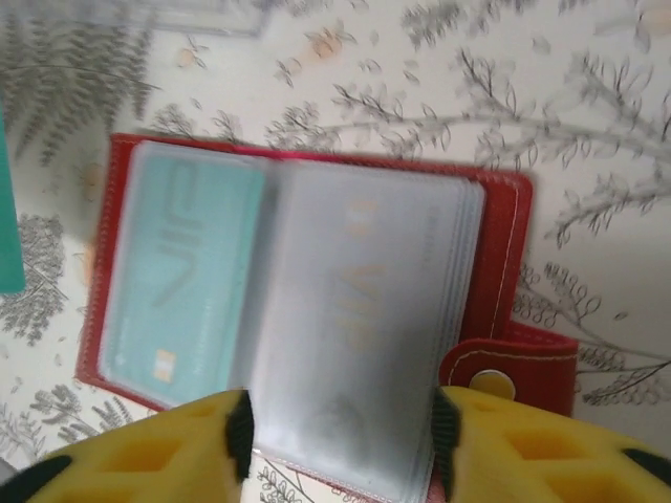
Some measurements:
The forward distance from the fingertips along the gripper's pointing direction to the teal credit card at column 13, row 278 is 58mm.
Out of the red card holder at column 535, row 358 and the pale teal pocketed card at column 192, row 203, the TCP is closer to the red card holder.
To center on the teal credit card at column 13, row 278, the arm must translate left.
